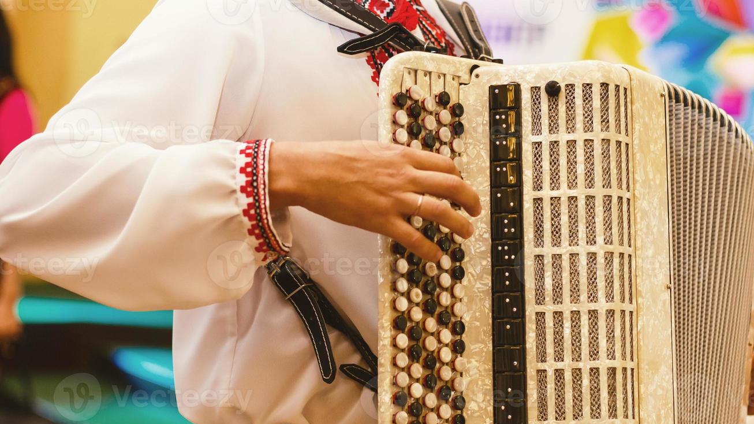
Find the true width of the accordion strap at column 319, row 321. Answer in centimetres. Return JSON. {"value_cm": 3.7}
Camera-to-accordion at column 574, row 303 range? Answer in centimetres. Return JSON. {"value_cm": 112.2}
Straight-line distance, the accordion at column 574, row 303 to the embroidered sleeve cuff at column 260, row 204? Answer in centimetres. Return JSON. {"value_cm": 31.1}
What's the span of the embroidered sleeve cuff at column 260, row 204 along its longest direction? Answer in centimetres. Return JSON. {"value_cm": 10.2}
